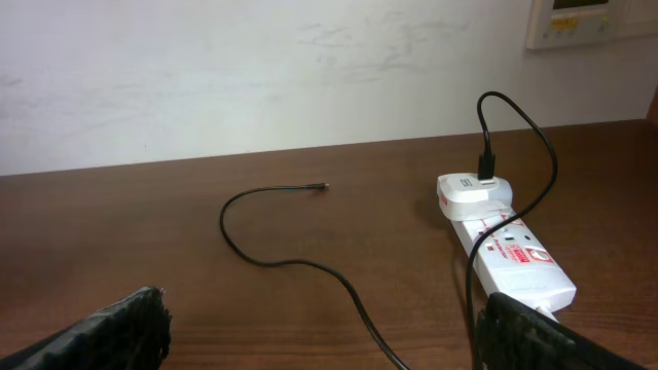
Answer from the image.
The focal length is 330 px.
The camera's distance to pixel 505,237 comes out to 12.6 inches.
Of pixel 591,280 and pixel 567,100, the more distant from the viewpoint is pixel 567,100.
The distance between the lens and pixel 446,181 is 14.4 inches.
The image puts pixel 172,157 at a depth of 25.2 inches.
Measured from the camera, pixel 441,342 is 10.3 inches away.
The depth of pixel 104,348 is 2.8 inches.
